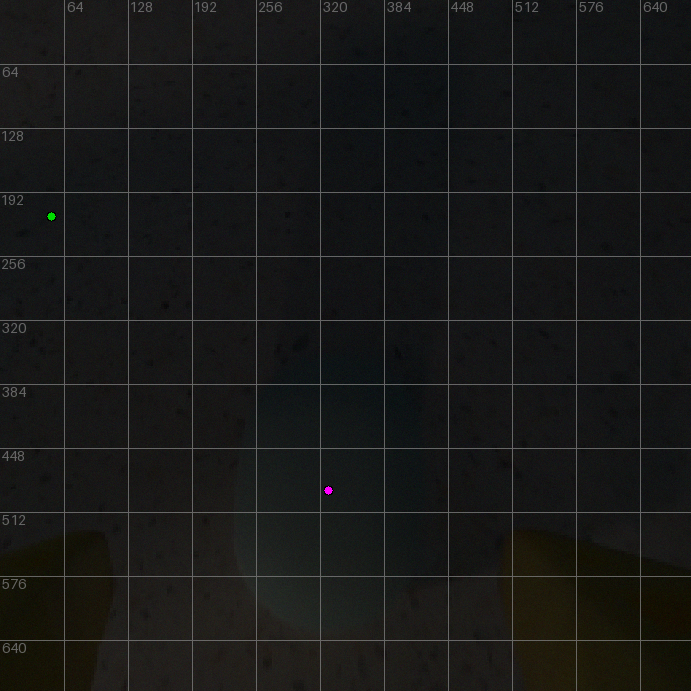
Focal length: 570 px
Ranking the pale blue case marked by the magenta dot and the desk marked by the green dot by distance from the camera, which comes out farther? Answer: The desk is more distant.
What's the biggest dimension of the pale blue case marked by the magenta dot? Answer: I'd put the pale blue case marked by the magenta dot at 5.9 cm.
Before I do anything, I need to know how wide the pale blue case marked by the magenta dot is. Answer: Best guess: 4.2 cm.
